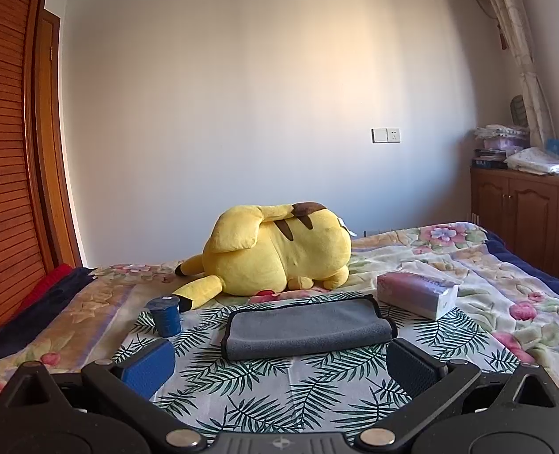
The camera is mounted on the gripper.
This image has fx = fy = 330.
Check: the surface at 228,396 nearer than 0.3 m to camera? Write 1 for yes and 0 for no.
0
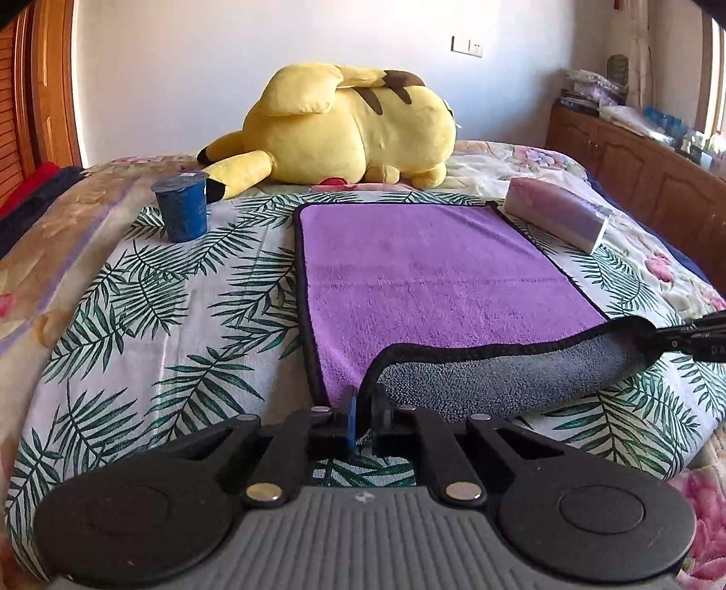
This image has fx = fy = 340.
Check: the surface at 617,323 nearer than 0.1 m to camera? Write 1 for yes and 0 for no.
0
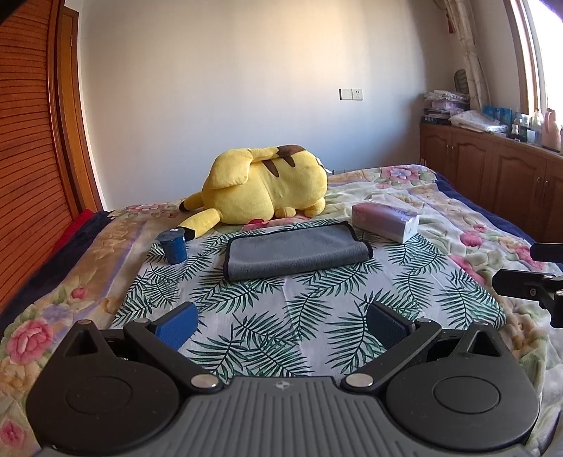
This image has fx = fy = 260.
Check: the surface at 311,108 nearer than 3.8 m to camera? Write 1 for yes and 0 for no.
1
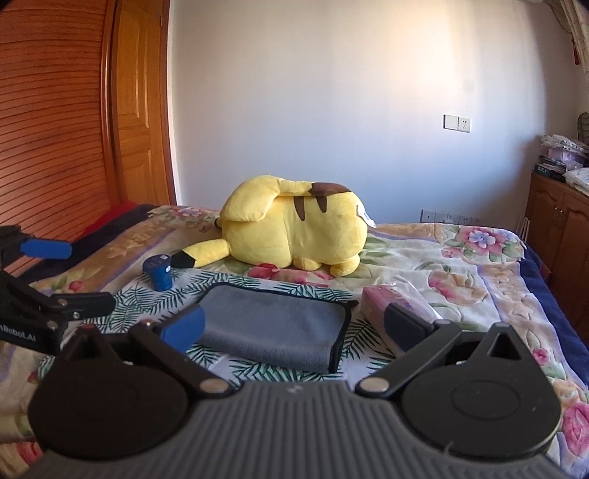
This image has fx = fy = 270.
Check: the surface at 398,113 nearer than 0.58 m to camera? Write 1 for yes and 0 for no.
0
